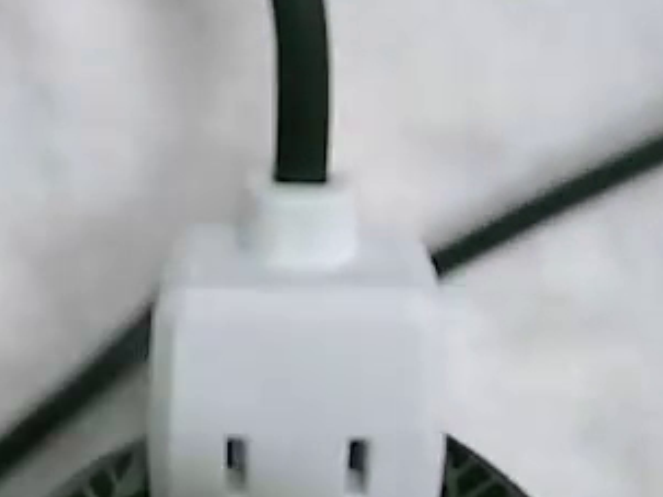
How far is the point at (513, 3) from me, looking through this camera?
around 122mm

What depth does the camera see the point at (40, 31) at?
around 120mm

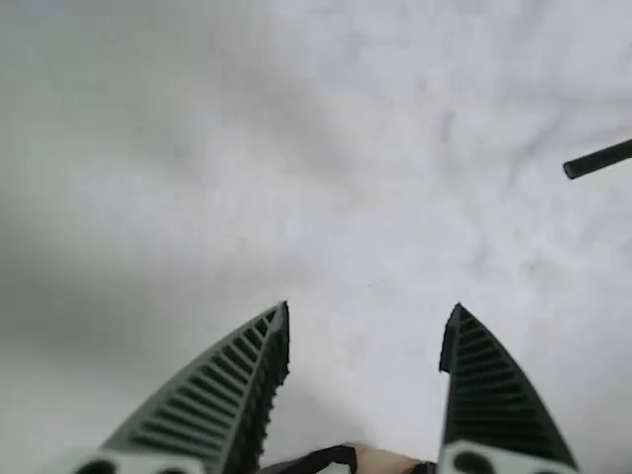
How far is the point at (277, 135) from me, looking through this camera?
around 131mm

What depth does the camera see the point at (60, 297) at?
around 166mm

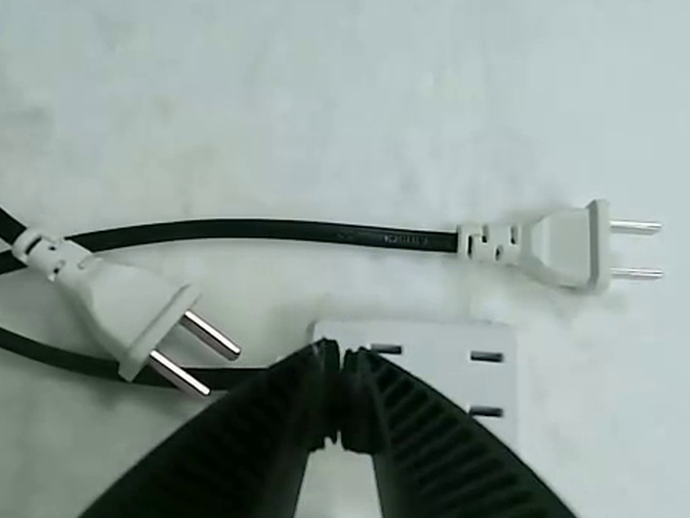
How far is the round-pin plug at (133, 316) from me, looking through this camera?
around 149mm

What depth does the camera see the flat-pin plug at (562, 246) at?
around 174mm

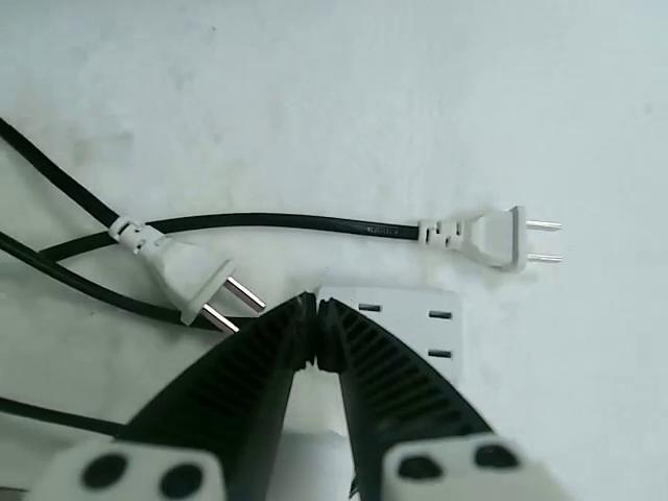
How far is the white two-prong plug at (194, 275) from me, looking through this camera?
around 148mm

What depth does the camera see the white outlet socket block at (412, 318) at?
around 150mm

